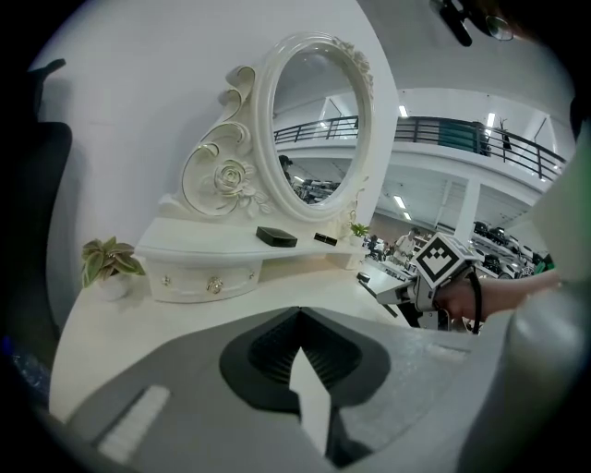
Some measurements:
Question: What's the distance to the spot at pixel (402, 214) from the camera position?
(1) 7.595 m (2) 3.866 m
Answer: 2

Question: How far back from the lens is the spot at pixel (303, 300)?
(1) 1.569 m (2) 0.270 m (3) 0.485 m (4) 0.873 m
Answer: 2

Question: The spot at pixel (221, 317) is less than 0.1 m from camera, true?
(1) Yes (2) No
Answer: 2

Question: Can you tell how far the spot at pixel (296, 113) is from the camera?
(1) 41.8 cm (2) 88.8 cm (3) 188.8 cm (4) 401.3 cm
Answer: 4

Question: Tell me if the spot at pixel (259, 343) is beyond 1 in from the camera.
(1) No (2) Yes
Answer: 2

